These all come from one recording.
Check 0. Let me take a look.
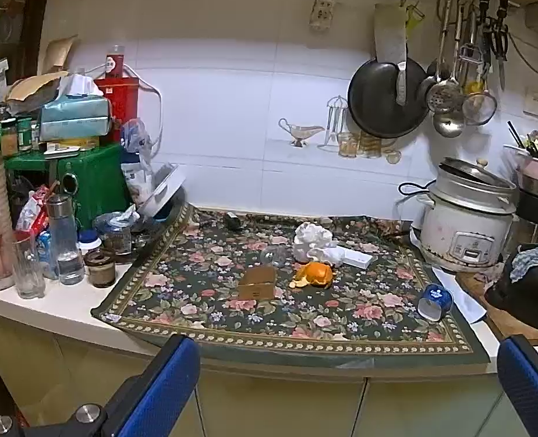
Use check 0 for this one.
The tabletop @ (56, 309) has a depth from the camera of 24.5 in.
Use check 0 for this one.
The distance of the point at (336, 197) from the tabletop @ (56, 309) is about 32.0 in.
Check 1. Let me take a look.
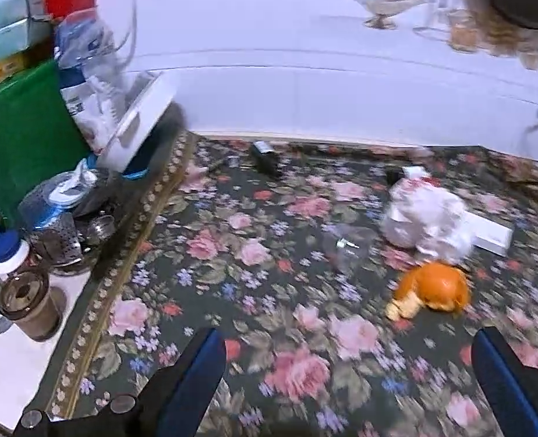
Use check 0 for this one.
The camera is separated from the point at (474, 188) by 29.8 in.
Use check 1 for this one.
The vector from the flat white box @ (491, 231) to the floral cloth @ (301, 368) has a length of 13.3 in.
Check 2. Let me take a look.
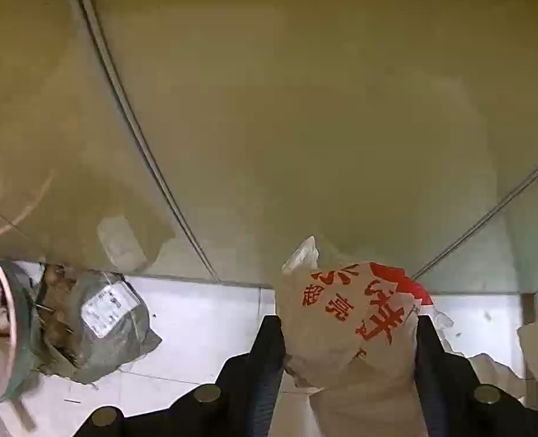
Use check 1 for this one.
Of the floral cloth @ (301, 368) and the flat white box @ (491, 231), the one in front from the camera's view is the floral cloth.
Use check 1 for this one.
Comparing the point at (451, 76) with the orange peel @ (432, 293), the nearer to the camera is the orange peel @ (432, 293).
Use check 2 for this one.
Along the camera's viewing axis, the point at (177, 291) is 28.5 in out.
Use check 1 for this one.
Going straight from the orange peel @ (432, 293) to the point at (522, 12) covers 17.7 in.
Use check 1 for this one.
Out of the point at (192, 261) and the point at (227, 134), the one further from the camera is the point at (227, 134).
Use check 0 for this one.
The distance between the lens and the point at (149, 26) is 36.5 in.
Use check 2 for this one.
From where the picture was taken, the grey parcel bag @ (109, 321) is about 25.0 in away.
